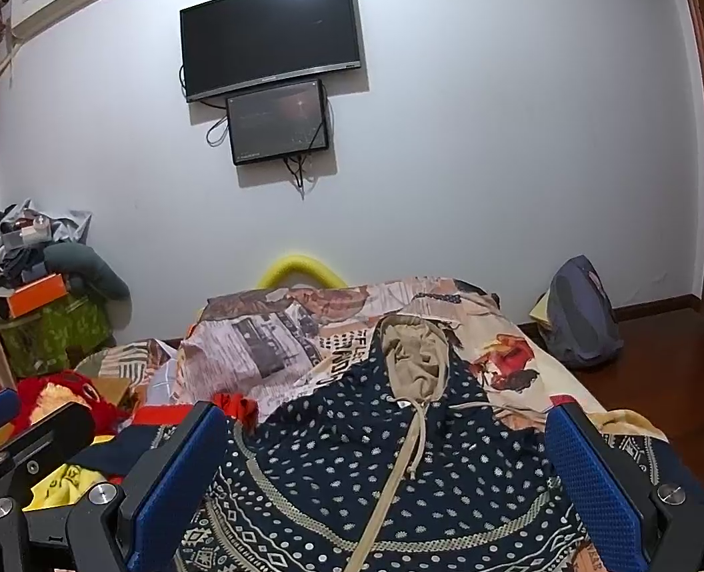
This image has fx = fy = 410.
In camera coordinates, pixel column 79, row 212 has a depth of 5 feet.
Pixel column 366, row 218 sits 5 feet from the camera.
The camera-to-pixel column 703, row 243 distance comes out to 5 feet.
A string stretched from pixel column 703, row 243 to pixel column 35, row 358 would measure 11 feet.
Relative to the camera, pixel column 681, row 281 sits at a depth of 6 feet.
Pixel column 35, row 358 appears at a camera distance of 5 feet.
